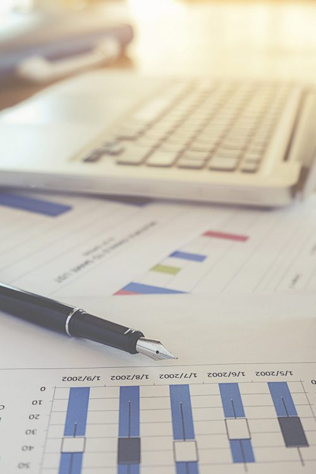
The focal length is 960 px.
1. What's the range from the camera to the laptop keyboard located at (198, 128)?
Looks like 57.1 cm.
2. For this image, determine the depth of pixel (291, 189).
The depth is 49.0 cm.
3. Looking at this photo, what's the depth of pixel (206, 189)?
Depth: 49.6 cm.
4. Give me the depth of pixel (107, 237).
Roughly 47.3 cm.
